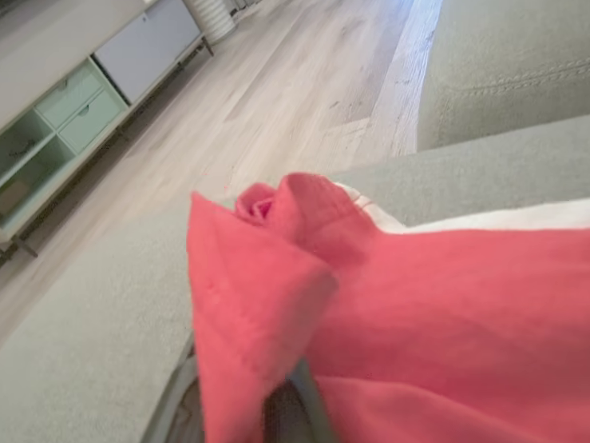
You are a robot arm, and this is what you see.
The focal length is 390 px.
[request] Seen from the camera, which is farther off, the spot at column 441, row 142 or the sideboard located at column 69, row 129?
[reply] It's the sideboard located at column 69, row 129.
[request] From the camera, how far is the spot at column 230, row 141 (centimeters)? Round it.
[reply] I'd say 153 centimeters.
